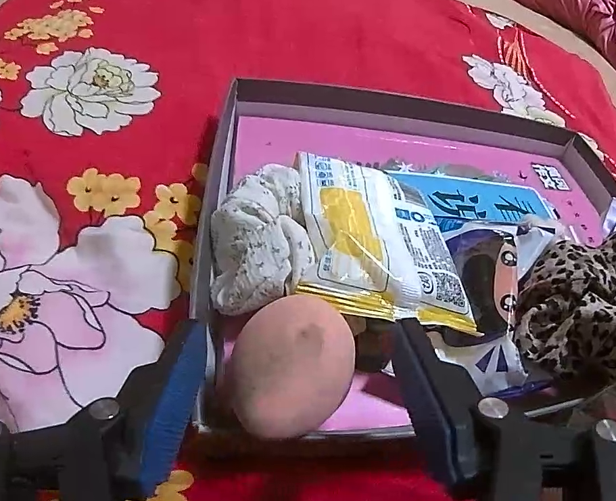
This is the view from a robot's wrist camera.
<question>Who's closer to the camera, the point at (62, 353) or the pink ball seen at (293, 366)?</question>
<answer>In the comparison between the point at (62, 353) and the pink ball seen at (293, 366), the closer to the camera is the pink ball seen at (293, 366).</answer>
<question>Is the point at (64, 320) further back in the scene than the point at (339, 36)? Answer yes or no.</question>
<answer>No</answer>
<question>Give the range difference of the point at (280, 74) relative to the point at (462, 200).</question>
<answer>In this image, the point at (280, 74) is behind the point at (462, 200) by roughly 5.5 cm.</answer>
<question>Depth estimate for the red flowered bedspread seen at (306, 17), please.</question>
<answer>The camera is separated from the red flowered bedspread seen at (306, 17) by 38.9 cm.</answer>
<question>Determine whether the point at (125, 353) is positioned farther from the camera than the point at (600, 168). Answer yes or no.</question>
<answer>No</answer>
